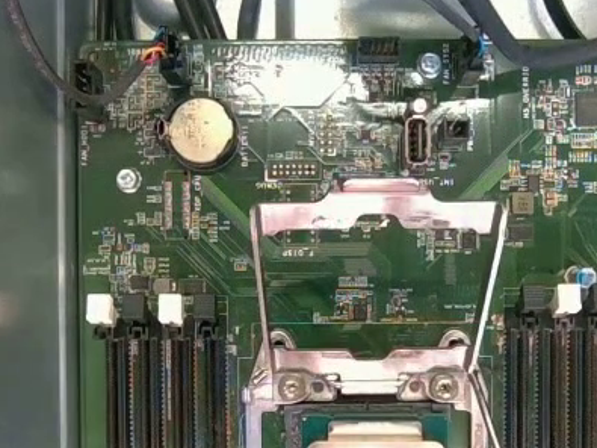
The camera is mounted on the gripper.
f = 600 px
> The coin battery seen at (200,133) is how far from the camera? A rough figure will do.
About 18cm.
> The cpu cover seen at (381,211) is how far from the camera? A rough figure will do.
About 18cm.
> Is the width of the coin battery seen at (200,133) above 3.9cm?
No.
